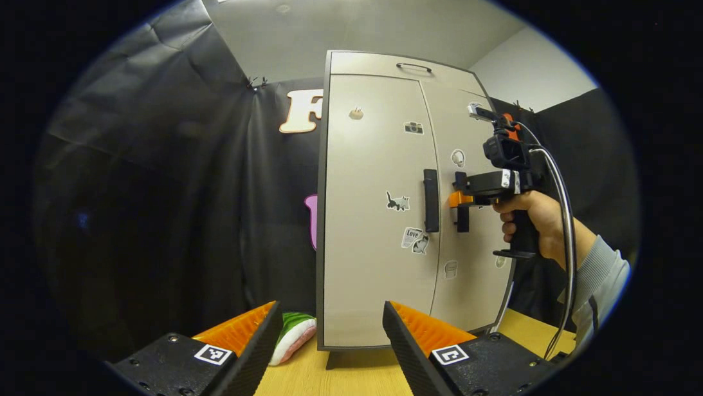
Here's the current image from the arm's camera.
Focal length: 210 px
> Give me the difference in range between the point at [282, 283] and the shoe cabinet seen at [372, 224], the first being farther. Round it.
~0.38 metres
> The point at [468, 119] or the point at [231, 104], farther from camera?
The point at [231, 104]
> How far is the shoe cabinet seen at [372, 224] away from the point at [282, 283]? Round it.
~0.62 metres
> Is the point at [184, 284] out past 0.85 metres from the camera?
Nope
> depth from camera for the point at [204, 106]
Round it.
~0.47 metres
